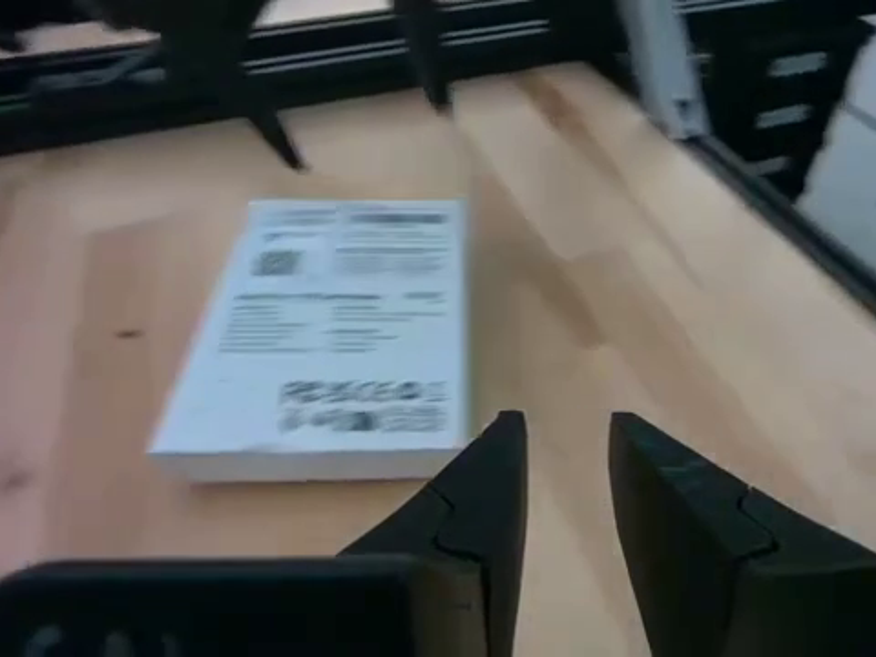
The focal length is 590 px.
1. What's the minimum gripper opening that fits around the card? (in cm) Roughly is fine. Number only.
9
